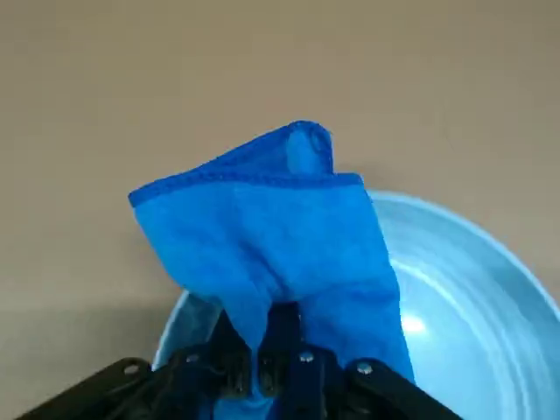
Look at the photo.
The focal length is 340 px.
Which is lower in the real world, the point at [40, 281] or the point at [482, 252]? point at [40, 281]
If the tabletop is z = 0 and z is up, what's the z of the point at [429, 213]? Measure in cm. 2.6
